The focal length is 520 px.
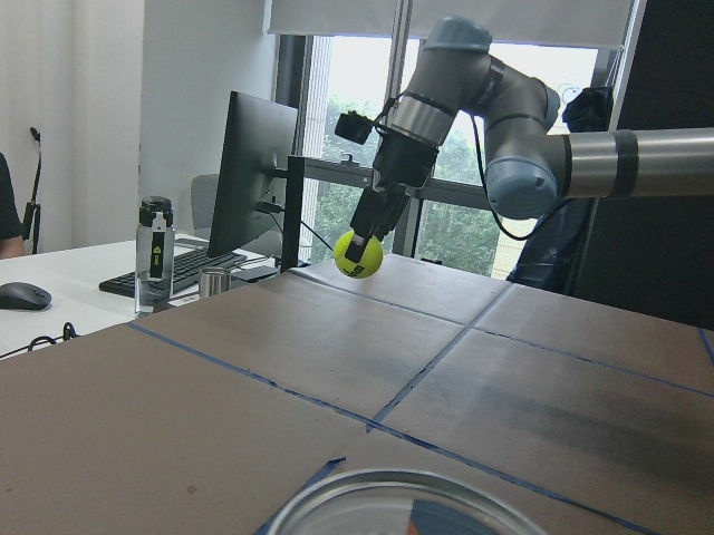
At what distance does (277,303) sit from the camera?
91.3cm

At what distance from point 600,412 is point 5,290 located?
1.030 metres

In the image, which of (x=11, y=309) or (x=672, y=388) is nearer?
(x=672, y=388)

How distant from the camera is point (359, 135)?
0.657 meters

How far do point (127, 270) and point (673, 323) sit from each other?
1.263 m

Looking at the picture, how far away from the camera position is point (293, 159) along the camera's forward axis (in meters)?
1.198

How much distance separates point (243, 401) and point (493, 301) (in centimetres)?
66.9

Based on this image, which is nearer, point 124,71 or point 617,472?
point 617,472

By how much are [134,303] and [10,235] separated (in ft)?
2.064

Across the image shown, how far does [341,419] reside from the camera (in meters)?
0.573

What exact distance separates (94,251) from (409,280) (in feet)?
2.821

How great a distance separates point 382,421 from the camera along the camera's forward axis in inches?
22.80

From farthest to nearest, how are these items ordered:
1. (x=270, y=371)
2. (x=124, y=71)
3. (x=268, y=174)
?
(x=124, y=71), (x=268, y=174), (x=270, y=371)

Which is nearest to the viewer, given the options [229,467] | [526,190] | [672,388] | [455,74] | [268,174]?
[229,467]

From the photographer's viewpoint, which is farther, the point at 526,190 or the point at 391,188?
the point at 391,188

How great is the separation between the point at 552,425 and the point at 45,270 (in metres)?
1.136

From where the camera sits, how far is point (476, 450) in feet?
1.795

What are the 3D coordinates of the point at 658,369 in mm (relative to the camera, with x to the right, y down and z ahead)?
(491, 162, 845)

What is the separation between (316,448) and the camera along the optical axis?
1.689ft

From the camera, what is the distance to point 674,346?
3.181 ft

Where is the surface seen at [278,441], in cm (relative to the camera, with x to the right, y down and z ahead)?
(-7.9, 17.1, 51.7)

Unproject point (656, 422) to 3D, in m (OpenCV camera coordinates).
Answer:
(0.382, 0.195, 0.662)

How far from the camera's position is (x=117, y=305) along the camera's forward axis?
1.054 meters
